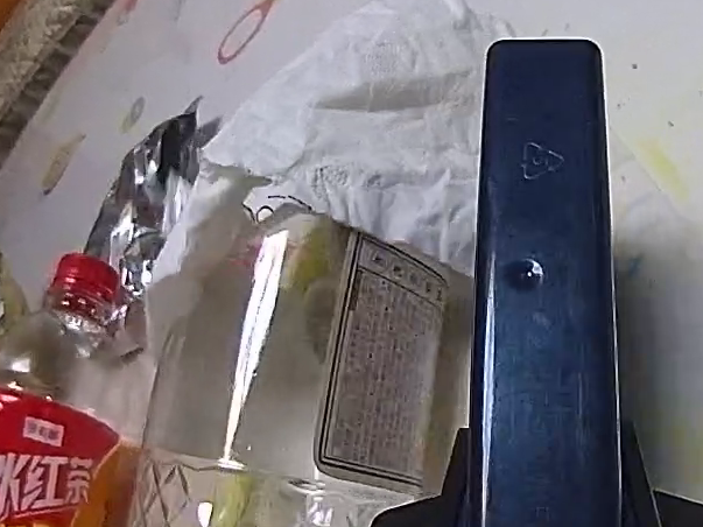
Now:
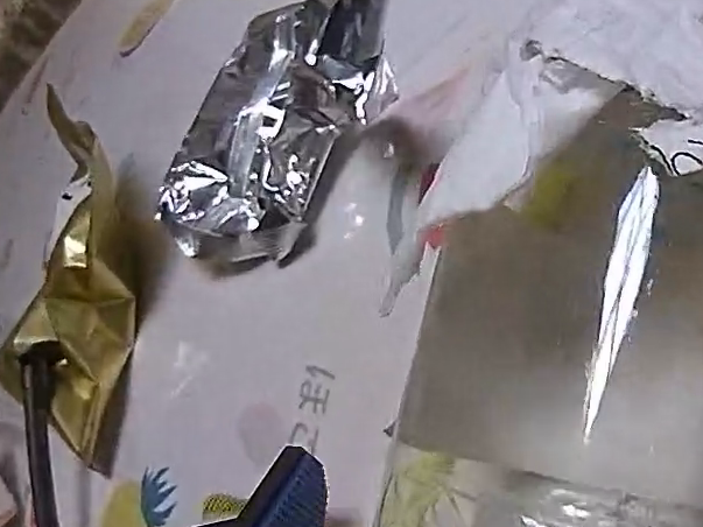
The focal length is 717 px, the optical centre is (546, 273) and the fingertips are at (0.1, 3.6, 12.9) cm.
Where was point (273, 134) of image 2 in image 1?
[129, 245]
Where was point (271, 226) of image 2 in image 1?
[136, 322]
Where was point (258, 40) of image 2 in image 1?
[127, 170]
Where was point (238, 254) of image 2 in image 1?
[120, 349]
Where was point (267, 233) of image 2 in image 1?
[135, 328]
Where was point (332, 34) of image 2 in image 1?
[171, 157]
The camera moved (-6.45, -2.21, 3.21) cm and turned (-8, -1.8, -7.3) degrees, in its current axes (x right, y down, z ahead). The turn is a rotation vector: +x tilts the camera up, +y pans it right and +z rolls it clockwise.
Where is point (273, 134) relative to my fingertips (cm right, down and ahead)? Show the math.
Match in image 1: (129, 245)
Lens distortion: too large to triangulate
Depth: about 23.3 cm
Right of the camera: about -9.5 cm
Down from the camera: about -4.9 cm
From the fingertips = (right, down, depth) - fingertips = (-9.5, -4.9, 23.3) - (0.1, 3.6, 12.9) = (-9.6, -8.5, 10.4) cm
Between the fingers? no
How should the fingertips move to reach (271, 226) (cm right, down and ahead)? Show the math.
Match in image 1: (136, 322)
Lens distortion: too large to triangulate
Depth: about 22.7 cm
Right of the camera: about -9.2 cm
Down from the camera: about -1.6 cm
From the fingertips = (right, down, depth) - fingertips = (-9.2, -1.6, 22.7) - (0.1, 3.6, 12.9) = (-9.3, -5.2, 9.8) cm
Between the fingers? no
